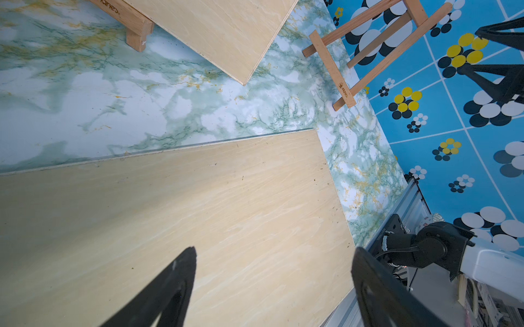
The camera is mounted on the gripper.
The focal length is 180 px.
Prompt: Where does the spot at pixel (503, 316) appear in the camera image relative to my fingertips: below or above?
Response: Below.

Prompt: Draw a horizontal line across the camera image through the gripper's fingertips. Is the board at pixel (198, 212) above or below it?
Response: Above.

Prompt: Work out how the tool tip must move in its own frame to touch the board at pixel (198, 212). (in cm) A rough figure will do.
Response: 9 cm left / 8 cm down / 12 cm forward.

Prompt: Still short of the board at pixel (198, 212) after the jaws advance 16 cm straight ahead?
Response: No.

